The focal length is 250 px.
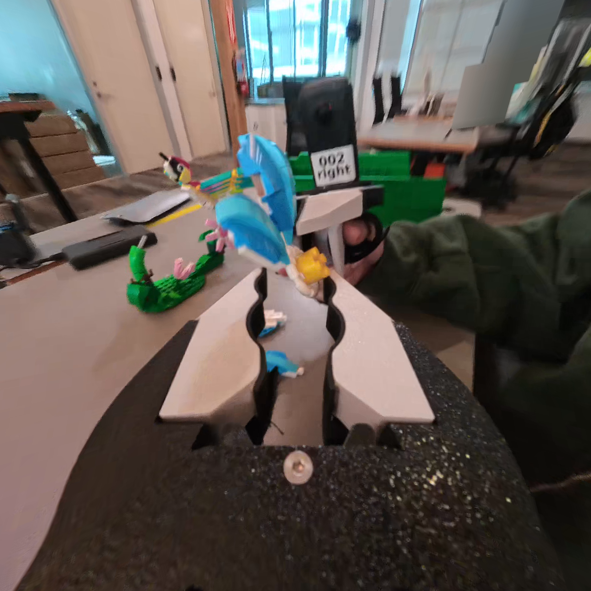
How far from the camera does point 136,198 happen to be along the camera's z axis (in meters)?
2.768

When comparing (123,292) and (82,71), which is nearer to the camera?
(123,292)

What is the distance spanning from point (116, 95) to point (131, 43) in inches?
26.28

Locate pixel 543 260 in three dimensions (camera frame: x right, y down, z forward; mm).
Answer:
(261, -37, 260)

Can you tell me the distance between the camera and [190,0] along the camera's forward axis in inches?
140.46

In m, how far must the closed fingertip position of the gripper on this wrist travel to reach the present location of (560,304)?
0.280

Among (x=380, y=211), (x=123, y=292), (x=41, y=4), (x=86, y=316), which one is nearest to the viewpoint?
(x=86, y=316)

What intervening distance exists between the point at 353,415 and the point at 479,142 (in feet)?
10.487

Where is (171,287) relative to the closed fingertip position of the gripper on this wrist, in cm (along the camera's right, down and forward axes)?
(-16.5, 0.4, 17.8)

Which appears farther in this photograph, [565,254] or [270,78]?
[270,78]

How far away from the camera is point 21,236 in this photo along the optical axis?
0.387 metres

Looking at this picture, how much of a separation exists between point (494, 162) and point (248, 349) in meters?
3.596

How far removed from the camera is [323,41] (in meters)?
4.489

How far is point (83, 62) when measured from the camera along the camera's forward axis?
280.5 cm

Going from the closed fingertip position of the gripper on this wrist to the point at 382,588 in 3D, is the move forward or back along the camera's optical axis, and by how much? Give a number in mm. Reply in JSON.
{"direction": "back", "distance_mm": 115}

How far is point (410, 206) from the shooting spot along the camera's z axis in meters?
0.418

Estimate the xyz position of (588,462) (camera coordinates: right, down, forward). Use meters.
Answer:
(0.223, 0.127, 0.189)

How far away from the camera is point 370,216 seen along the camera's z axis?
0.194m

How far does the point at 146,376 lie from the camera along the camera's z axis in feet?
0.237

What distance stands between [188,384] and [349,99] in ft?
0.777

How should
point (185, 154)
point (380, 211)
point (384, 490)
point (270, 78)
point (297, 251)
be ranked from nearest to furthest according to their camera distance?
1. point (384, 490)
2. point (297, 251)
3. point (380, 211)
4. point (185, 154)
5. point (270, 78)

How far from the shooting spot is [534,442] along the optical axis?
0.230 meters

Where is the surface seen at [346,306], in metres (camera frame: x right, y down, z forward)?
(0.021, 0.004, 0.102)

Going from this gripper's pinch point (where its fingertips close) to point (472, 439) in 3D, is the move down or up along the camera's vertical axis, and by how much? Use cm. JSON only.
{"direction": "down", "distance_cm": 4.9}

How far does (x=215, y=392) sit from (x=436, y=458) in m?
0.056

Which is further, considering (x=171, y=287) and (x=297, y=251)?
(x=171, y=287)

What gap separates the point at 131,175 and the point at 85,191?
74.2 cm
